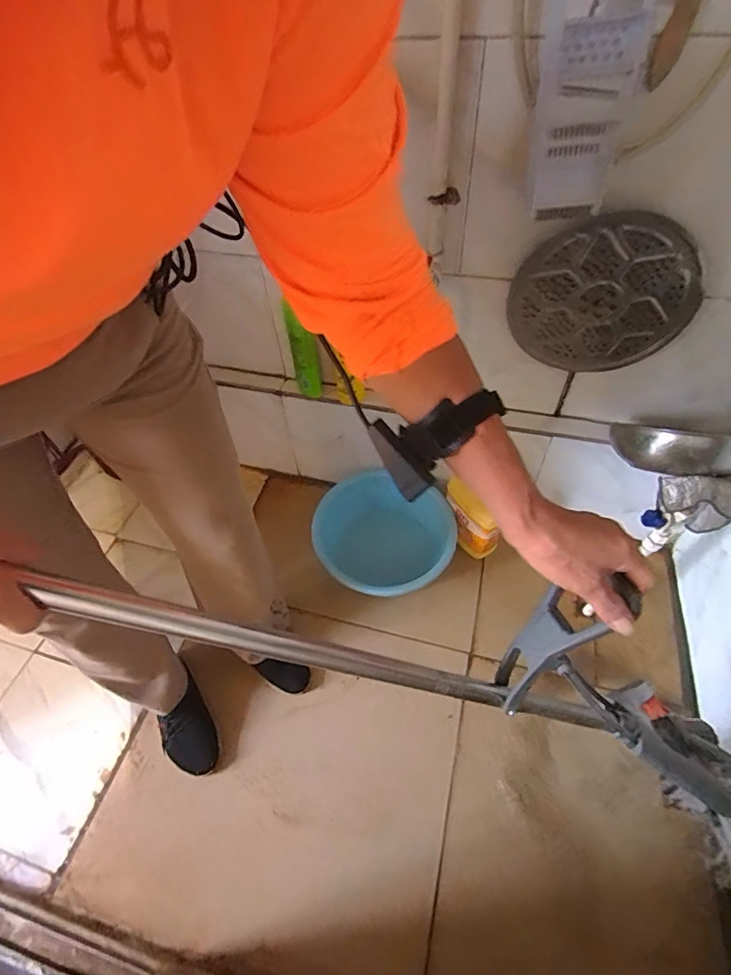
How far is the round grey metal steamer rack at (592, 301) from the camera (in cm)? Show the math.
Edges: (508, 292), (703, 291)
Real size ≈ 31.4 cm
Size in pixels = √((703 - 508)² + (292 - 291)²) = 195 px
Focal length ≈ 480 px
Distance from the camera = focal length × real size / size in pixels = 480 × 31.4 / 195 = 77.3 cm
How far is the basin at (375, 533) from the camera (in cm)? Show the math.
Edges: (311, 532), (457, 532)
Real size ≈ 33.1 cm
Size in pixels = 457 - 311 = 146 px
Distance from the camera = focal length × real size / size in pixels = 480 × 33.1 / 146 = 108.8 cm
